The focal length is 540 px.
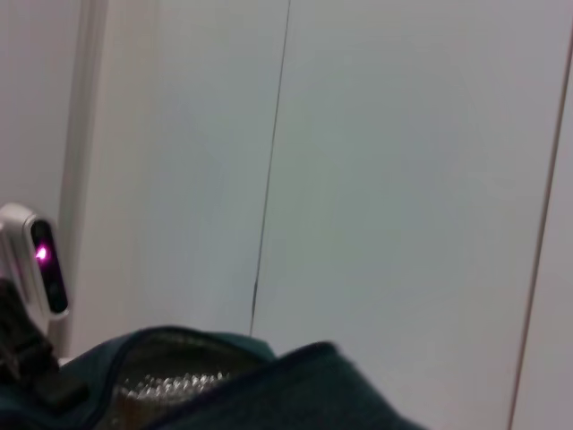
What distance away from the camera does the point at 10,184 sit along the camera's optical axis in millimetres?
1140

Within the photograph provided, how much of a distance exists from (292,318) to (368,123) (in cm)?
24.3

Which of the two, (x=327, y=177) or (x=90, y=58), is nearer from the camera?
(x=327, y=177)

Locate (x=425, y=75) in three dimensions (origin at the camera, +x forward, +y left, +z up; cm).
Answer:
(48.8, -11.9, 12.6)

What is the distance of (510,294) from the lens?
43.8 centimetres

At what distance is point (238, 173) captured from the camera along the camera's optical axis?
0.70m

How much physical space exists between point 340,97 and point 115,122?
54.3cm

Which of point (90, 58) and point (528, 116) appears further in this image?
point (90, 58)

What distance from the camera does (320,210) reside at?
587mm

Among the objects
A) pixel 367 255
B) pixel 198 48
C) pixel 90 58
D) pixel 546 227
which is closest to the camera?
pixel 546 227

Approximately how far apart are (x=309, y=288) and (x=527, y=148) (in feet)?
0.91

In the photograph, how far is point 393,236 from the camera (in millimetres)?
517

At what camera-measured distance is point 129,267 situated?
93.3 cm

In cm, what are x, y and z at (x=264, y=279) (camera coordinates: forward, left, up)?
(66.2, 3.4, -7.6)

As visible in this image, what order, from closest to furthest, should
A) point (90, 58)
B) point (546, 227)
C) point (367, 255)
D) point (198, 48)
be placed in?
point (546, 227)
point (367, 255)
point (198, 48)
point (90, 58)

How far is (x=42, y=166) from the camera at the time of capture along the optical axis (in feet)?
3.77

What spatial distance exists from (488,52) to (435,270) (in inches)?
7.47

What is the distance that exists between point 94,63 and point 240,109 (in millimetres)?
511

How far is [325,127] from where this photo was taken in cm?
57.9

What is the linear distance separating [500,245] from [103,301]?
782mm

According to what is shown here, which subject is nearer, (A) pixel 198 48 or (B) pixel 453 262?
(B) pixel 453 262

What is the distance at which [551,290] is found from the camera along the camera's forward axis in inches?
16.33

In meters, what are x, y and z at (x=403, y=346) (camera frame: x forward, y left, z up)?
(0.519, -0.105, -0.124)
